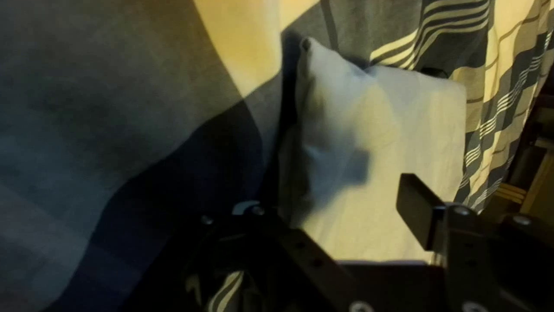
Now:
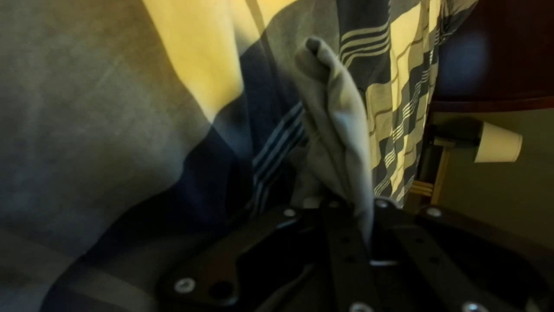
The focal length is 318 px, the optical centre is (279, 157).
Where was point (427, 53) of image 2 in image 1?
[543, 35]
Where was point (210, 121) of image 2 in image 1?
[242, 94]
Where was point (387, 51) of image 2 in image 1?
[484, 28]
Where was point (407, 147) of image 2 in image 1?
[498, 146]
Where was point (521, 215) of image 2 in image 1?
out of view
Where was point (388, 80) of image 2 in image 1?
[482, 64]
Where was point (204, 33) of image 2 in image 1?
out of view
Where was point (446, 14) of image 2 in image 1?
out of view
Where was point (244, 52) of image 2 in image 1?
[297, 17]
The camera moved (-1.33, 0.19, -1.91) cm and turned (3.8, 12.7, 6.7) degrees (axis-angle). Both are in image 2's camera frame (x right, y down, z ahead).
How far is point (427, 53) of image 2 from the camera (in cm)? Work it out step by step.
Same point in image 1: (543, 35)
Lens distortion: small
Without the rotation = (543, 35) rotated by (-3.8, -12.7, -6.7) degrees = (425, 51)
Disparity in x = 425 - 427 = -2 px, too small to triangulate
Estimated depth: about 64.1 cm
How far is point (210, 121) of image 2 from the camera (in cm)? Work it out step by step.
Same point in image 1: (242, 94)
Lens distortion: small
Without the rotation = (242, 94) rotated by (-3.8, -12.7, -6.7) degrees = (162, 122)
Disparity in x = 162 - 210 = -48 px
Pixels from centre = 162 - 279 = -117 px
Depth = (focal length * move right - pixels from centre * move ahead) / disparity = (318 * (-1.33) - (-117) * (-1.91)) / (-48) = (-422.94 - 223.47) / (-48) = -646.41 / (-48) = 13.5 cm
